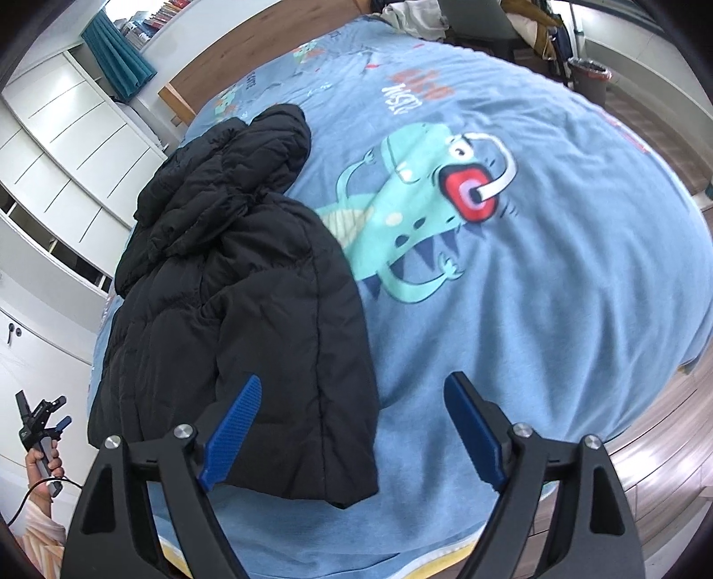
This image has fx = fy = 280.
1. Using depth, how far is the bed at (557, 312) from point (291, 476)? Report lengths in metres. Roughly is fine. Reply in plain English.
Close to 0.20 m.
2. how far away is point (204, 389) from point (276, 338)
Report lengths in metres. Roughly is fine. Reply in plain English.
I'd say 0.10 m.
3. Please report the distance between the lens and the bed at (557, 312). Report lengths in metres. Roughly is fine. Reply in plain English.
It's 0.15 m away.
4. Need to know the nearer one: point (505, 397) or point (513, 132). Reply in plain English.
Point (505, 397) is in front.
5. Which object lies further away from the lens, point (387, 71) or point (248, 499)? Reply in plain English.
The more distant is point (387, 71).
